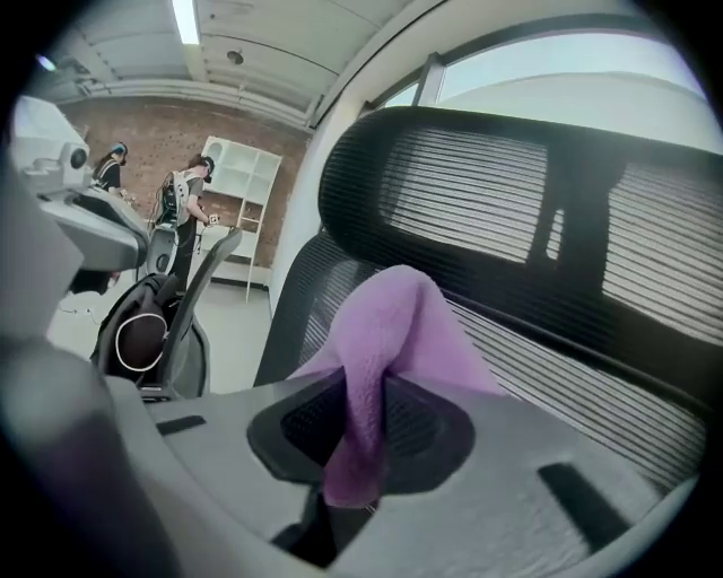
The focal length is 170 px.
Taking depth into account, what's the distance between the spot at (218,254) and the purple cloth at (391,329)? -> 12.7 inches
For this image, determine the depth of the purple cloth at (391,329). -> 4.0 inches
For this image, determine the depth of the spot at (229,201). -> 70.5 inches
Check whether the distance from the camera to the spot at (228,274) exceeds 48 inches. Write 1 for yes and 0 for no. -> 1
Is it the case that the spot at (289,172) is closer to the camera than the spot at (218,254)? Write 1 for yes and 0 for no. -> 0
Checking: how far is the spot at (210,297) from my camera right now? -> 64.3 inches
